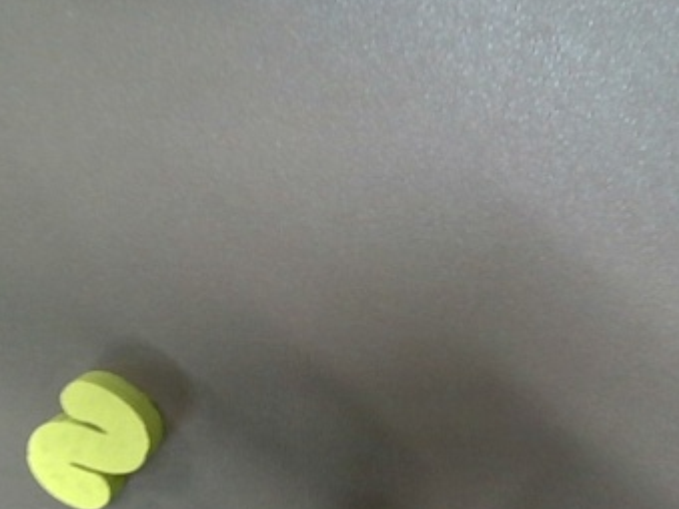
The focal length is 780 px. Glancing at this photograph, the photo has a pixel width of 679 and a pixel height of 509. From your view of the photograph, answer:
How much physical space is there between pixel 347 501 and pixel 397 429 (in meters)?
0.018

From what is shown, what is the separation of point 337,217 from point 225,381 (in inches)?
1.51

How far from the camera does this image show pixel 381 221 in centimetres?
14.3

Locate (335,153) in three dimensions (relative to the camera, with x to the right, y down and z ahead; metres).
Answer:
(0.000, -0.018, 0.143)

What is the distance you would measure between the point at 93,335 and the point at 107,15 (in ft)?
0.193

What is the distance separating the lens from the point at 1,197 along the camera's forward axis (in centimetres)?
15.3

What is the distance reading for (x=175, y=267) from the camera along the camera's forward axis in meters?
0.149

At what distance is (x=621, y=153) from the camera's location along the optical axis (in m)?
0.135

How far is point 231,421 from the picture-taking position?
5.94 inches

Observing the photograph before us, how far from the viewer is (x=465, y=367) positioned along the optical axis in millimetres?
143

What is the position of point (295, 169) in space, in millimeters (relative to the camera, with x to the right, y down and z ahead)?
(-8, -15, 144)

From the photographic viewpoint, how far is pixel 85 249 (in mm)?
152

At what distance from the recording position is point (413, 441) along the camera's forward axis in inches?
5.74

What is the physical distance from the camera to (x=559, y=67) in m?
0.136

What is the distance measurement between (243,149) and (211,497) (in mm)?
68

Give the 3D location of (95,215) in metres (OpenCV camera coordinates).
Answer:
(-0.045, -0.007, 0.151)

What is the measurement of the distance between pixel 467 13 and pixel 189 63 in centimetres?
5.0
